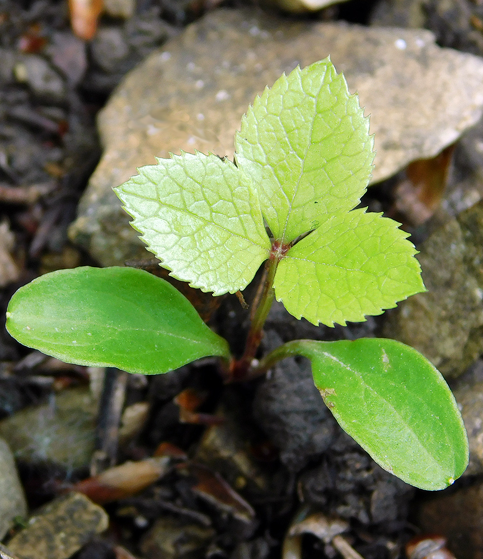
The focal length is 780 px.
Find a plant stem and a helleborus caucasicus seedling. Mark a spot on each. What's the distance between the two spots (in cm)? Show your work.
Plant stem: at (258, 316), depth ~ 8.9 cm
Helleborus caucasicus seedling: at (299, 270), depth ~ 8.1 cm
Offset across the image ~ 0.6 cm
Depth offset = 8.9 - 8.1 = 0.8 cm
Straight-line distance = sqrt(offset across the image**2 + depth offset**2) = sqrt(0.6**2 + 0.8**2) = 1.0 cm
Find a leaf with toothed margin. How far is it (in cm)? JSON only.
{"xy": [291, 199], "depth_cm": 8.3}
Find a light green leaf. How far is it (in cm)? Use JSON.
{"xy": [111, 321], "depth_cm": 8.4}
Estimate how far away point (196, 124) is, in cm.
11.4
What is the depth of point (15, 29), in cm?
12.7
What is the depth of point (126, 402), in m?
0.103
